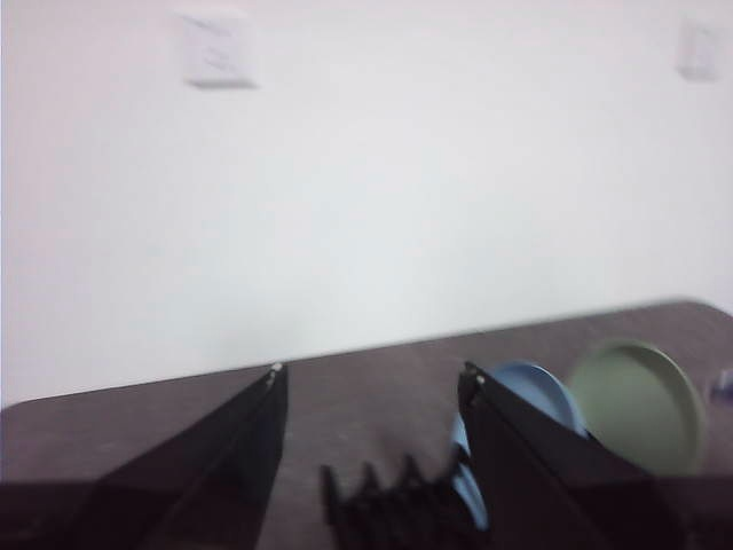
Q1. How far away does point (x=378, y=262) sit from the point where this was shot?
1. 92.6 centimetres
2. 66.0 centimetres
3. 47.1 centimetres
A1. 1

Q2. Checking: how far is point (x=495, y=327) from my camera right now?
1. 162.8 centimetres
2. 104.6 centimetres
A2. 2

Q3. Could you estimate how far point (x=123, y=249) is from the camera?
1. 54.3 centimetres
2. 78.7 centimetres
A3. 2

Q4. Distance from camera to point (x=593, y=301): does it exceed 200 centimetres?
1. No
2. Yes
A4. 1

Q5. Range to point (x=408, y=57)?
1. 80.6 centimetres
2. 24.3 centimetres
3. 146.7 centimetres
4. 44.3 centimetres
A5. 1

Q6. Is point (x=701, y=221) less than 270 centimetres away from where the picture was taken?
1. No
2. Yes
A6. 2

